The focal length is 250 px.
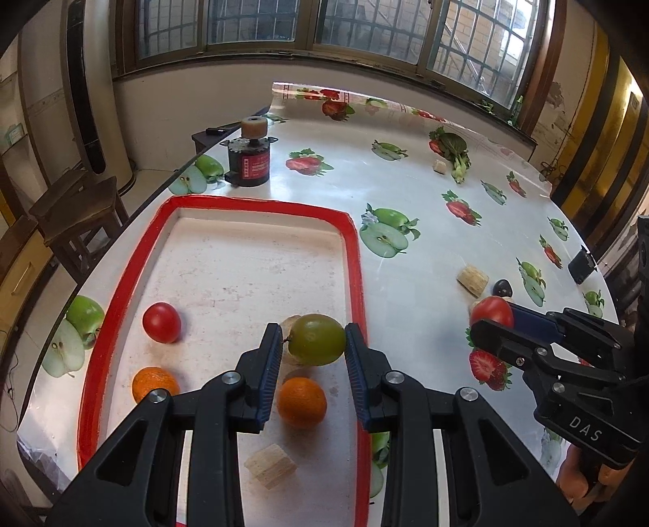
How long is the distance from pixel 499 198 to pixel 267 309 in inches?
21.58

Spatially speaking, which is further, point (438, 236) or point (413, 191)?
point (413, 191)

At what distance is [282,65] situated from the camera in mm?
980

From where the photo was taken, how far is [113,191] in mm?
728

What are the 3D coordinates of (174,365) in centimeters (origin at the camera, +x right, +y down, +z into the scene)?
(-10.9, 7.9, 16.5)

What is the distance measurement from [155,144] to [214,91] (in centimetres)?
70.2

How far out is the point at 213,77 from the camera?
3.455ft

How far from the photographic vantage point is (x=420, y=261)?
0.272 m

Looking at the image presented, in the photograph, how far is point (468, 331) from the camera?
0.721ft

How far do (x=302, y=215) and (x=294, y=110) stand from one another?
0.389 metres

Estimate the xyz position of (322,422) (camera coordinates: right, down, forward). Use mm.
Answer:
(8, 115, 158)

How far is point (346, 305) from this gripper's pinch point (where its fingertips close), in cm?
9.7

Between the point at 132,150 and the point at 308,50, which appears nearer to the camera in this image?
the point at 308,50

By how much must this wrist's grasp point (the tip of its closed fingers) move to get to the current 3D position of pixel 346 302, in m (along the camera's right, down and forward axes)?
(0.031, -0.002, 0.094)

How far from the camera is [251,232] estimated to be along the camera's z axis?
0.261 metres

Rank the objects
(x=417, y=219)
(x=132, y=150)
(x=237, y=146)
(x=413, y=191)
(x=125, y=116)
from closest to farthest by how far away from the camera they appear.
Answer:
1. (x=237, y=146)
2. (x=417, y=219)
3. (x=413, y=191)
4. (x=125, y=116)
5. (x=132, y=150)

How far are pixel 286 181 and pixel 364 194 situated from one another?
0.372ft

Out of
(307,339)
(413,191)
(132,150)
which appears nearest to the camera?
(307,339)

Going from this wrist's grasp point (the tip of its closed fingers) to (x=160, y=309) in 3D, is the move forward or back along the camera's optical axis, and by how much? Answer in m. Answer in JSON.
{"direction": "forward", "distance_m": 0.034}

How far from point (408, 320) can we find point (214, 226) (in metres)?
0.224

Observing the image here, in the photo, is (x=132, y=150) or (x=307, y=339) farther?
(x=132, y=150)

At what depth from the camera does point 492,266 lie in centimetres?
28.6

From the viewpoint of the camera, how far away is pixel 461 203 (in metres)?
0.375

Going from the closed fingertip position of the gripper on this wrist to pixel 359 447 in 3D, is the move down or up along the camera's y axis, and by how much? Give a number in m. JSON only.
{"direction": "down", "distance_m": 0.087}

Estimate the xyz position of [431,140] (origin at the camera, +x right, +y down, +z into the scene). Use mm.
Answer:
(292, -306, 507)

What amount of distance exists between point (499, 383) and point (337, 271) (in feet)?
0.706

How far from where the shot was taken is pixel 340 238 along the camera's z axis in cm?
27.5
